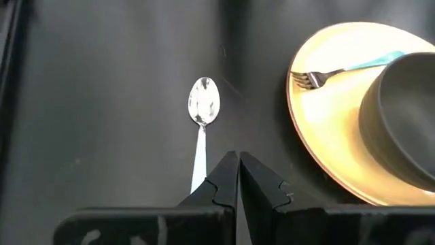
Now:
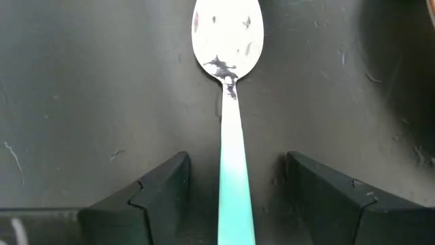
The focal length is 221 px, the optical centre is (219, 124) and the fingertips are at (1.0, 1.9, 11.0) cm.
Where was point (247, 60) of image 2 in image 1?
[210, 117]
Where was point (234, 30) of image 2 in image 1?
[207, 106]
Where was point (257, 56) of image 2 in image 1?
[217, 118]
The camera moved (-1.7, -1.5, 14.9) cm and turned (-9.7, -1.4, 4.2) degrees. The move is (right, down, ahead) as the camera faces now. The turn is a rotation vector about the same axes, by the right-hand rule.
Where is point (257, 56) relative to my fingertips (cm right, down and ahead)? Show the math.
Match in image 1: (217, 118)
Lens distortion: small
Without the rotation = (217, 118) rotated by (9.7, 1.4, -4.2) degrees = (221, 80)
Disparity in x = 221 − 257 = -36 px
Pixels from centre = 221 − 219 = 2 px
Depth = (focal length × move right − pixels from centre × move ahead) ÷ disparity = (221 × (-1.7) − 2 × 14.9) ÷ (-36) = (-375.7 − 29.8) ÷ (-36) = -405.5 ÷ (-36) = 11.3 cm
Right of the camera = (x − centre x) × depth ÷ focal length = (257 − 219) × 11.3 ÷ 221 = 1.9 cm
Down from the camera = (y − centre y) × depth ÷ focal length = (56 − 124) × 11.3 ÷ 221 = -3.5 cm
Offset = (right, down, depth) − fingertips = (1.9, -3.5, 11.3) − (1.0, 1.9, 11.0) = (0.9, -5.4, 0.3) cm
Would closing now pinch that exact spot? no
